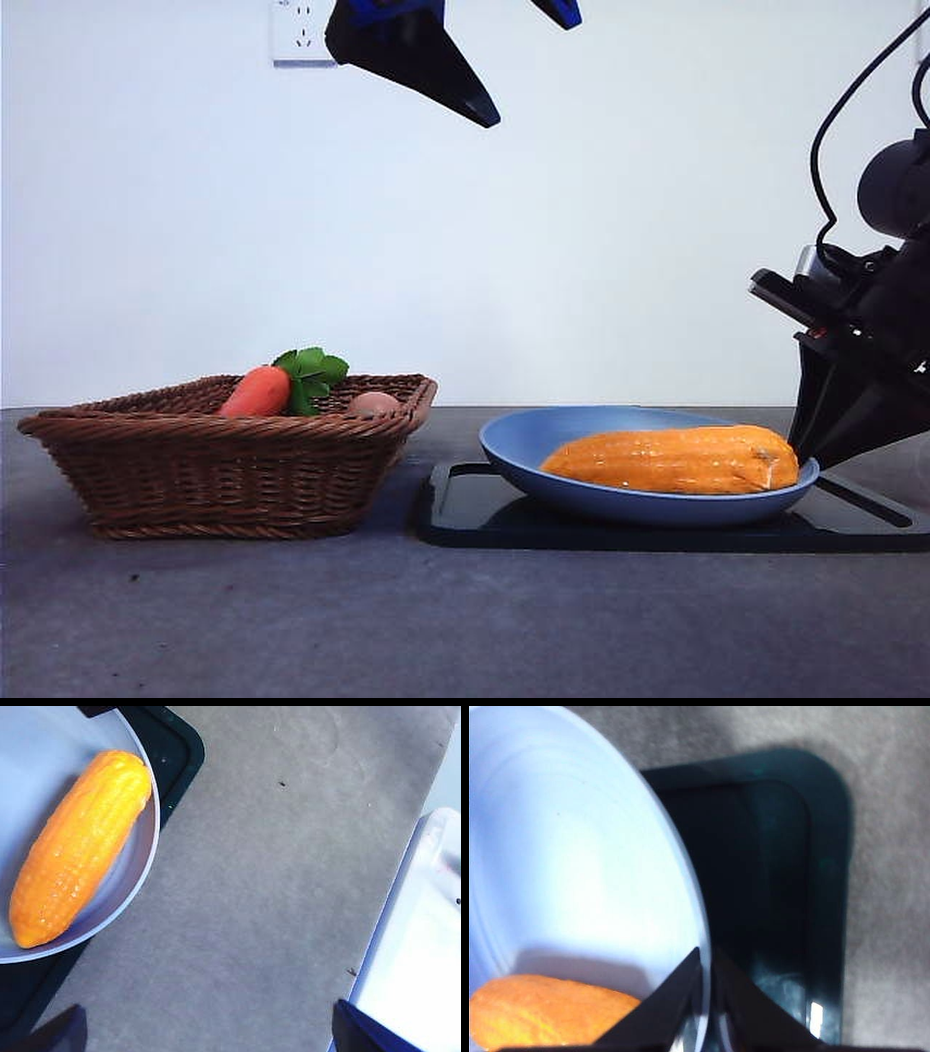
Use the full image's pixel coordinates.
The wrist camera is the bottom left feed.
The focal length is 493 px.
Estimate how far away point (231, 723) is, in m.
0.405
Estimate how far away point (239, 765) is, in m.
0.401
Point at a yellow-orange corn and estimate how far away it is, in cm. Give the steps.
Pixel: (78, 847)
Endpoints: (17, 943), (134, 755)
Size in the image = sqrt((134 - 17)**2 + (943 - 755)**2) = 221 px
Actual size ~ 13.9 cm
Distance = focal length * actual size / size in the image = 493 * 13.9 / 221 = 31.0 cm
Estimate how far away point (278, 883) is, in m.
0.390
